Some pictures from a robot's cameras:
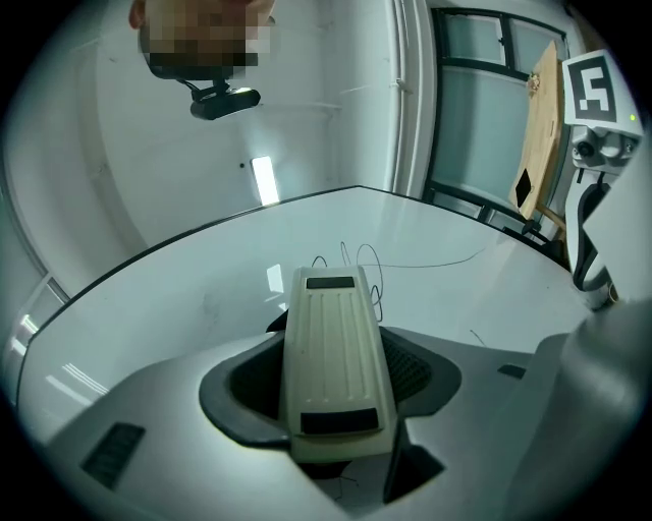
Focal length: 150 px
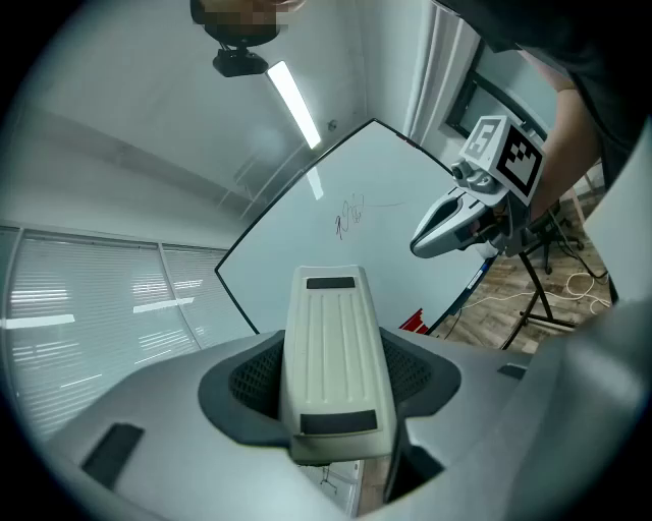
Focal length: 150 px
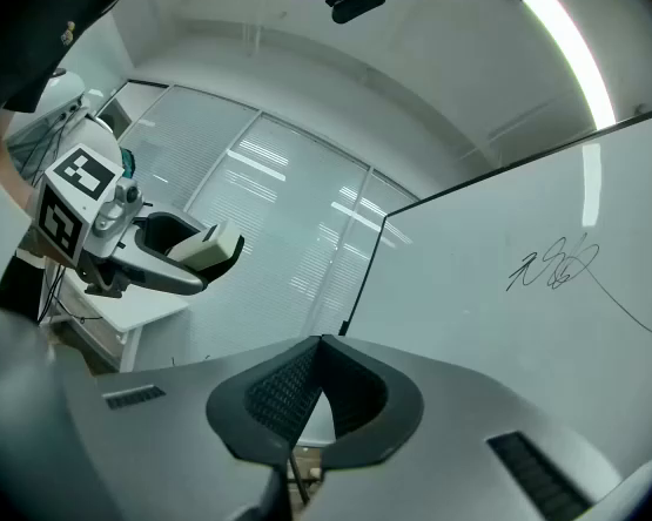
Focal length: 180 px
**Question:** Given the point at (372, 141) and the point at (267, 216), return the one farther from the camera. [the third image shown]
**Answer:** the point at (372, 141)

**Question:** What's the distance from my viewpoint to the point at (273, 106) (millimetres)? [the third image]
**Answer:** around 1046 mm

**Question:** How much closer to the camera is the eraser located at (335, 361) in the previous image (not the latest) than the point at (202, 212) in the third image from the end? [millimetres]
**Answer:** 1397 mm

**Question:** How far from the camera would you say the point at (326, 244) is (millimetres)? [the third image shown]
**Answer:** around 1107 mm

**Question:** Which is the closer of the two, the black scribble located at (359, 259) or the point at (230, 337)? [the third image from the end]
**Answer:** the point at (230, 337)

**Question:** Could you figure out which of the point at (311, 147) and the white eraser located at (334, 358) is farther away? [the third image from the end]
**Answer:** the point at (311, 147)

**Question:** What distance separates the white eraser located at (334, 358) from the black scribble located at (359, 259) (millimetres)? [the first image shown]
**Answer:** around 130 mm

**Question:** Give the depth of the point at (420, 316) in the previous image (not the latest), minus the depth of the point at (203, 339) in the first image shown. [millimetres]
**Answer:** 445 mm

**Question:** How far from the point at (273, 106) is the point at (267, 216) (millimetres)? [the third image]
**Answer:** around 924 mm

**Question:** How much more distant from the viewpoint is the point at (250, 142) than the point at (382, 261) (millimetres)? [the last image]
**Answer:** around 224 mm

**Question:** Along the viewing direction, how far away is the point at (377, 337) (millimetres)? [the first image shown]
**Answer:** around 92 mm

